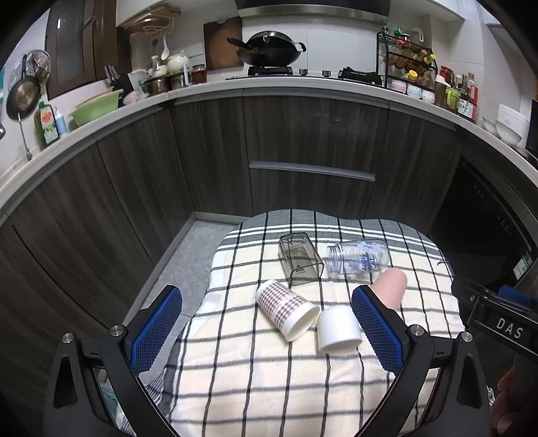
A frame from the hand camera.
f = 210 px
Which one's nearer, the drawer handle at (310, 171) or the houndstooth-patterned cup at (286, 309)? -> Looks like the houndstooth-patterned cup.
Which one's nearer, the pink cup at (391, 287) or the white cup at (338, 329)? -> Looks like the white cup.
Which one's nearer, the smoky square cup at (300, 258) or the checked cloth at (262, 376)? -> Looks like the checked cloth.
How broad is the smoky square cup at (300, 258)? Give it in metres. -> Approximately 0.076 m.
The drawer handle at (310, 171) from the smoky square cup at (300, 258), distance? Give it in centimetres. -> Close to 60.5 cm.
